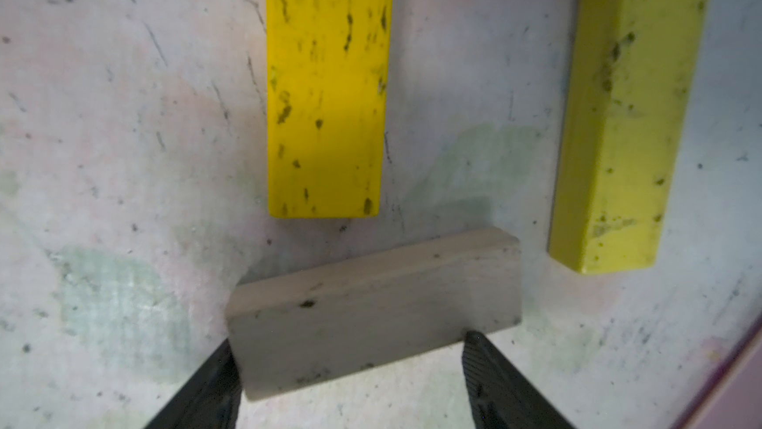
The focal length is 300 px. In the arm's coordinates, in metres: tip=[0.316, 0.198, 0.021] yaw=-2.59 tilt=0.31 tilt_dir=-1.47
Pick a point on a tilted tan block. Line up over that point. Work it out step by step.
Tilted tan block: pixel (373, 305)
Where the gripper would land: (348, 346)
Gap right in the picture ≈ 0.006 m
Gap up in the picture ≈ 0.017 m
Picture right, in the arm's axes = (cos(yaw), sin(yaw)) = (cos(-2.59), sin(-2.59)) = (-0.852, -0.524)
Picture up, in the arm's axes = (-sin(yaw), cos(yaw)) = (0.524, -0.852)
Move = gap right × picture right + gap up × picture up = 0.006 × (-0.852, -0.524) + 0.017 × (0.524, -0.852) = (0.004, -0.018) m
Goal = tip + move = (0.316, 0.198) + (0.004, -0.018) = (0.320, 0.180) m
Distance to move = √(0.004² + (-0.018)²) = 0.018 m
Lined up before the move (within 0.02 m)? 0.018 < 0.02, so yes
